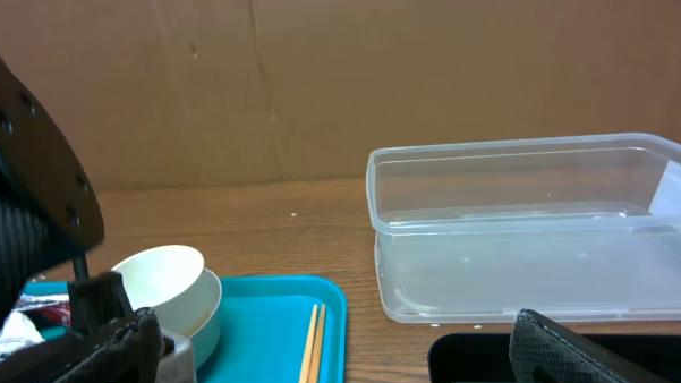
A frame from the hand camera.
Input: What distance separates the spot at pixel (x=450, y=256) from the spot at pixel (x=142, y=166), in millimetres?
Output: 570 millimetres.
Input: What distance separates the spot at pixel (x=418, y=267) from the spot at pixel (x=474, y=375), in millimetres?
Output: 123 millimetres.
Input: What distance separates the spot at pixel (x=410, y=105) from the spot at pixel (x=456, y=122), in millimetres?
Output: 79 millimetres.
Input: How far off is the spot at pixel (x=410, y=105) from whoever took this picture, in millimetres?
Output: 581 millimetres.
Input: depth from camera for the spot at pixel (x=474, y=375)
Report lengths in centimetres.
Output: 27.1 centimetres.
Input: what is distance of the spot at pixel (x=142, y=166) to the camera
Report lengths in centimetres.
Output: 66.1 centimetres.
